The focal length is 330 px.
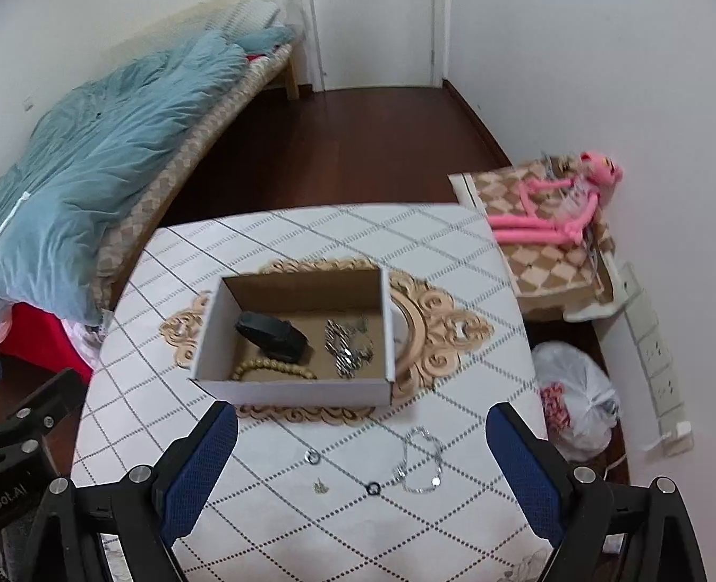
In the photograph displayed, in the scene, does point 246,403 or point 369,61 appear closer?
point 246,403

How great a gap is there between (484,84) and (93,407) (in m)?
1.857

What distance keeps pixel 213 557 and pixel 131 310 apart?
1.168 ft

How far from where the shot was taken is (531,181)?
2.524 ft

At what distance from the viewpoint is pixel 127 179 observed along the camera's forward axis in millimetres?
535

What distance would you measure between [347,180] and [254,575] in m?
1.309

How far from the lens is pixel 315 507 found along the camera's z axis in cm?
24.8

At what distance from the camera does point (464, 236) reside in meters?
0.438

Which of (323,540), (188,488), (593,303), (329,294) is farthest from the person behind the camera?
(593,303)

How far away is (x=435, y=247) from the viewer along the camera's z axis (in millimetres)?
428

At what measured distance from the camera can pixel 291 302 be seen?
36.1cm

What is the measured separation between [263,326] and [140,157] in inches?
22.93

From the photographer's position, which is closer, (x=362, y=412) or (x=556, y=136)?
(x=362, y=412)

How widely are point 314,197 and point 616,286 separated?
1.069 meters

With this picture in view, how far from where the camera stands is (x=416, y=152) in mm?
1425

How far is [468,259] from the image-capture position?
1.351ft

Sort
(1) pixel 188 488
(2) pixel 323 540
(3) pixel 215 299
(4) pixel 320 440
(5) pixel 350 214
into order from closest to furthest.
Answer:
(1) pixel 188 488, (2) pixel 323 540, (4) pixel 320 440, (3) pixel 215 299, (5) pixel 350 214

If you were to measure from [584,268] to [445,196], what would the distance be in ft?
2.149

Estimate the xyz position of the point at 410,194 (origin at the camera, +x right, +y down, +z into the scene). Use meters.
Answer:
(0.201, -0.374, 1.222)

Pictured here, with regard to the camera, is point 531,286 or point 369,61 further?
point 369,61

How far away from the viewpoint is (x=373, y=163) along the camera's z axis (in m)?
1.379

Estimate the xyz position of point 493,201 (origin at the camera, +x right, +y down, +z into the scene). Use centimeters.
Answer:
(36.4, -24.6, 81.0)

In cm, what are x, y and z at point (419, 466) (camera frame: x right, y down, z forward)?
(5.7, 16.0, 26.6)
